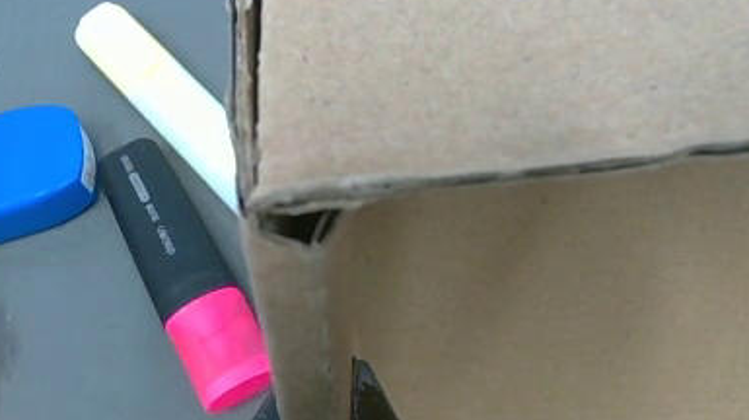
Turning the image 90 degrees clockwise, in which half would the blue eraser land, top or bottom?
top
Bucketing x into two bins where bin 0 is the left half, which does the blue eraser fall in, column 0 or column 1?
column 0
